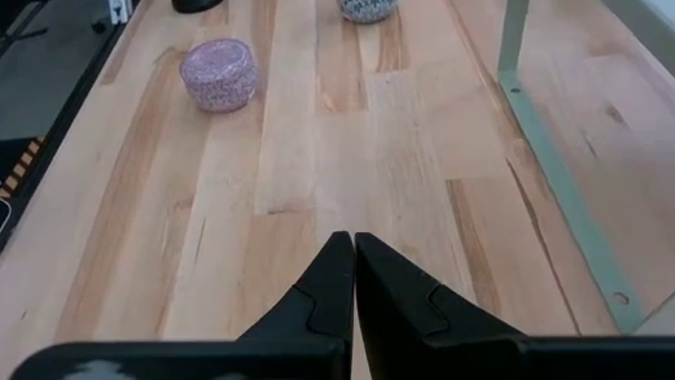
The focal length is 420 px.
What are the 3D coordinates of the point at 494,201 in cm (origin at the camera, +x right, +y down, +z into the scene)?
(9.9, 0.7, 27.1)

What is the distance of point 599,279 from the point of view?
9.07 inches

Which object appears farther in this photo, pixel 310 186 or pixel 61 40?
pixel 61 40

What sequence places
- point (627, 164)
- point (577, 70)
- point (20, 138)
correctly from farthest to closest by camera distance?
point (20, 138) > point (577, 70) > point (627, 164)

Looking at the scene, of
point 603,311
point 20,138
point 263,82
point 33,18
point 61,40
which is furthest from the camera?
point 33,18

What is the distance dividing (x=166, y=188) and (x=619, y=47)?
1.251 feet

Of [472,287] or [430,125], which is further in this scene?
[430,125]

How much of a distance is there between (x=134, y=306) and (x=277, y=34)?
0.988 ft

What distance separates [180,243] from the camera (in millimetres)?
279

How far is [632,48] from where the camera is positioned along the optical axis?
0.348 metres

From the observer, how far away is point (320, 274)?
80 mm

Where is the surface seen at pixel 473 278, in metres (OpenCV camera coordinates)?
(0.076, 0.049, 0.239)

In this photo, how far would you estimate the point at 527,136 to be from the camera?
0.300 metres

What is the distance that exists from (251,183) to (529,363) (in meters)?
0.283

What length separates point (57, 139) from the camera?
1.205ft

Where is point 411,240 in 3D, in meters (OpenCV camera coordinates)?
(0.045, 0.031, 0.260)

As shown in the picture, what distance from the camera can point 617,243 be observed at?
242 mm

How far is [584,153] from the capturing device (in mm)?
286

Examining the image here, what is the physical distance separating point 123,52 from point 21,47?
8.373ft

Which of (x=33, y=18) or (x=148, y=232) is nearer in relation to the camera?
(x=148, y=232)

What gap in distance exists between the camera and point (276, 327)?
6.1 cm

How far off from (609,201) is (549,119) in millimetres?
76

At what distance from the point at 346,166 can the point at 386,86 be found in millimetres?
94
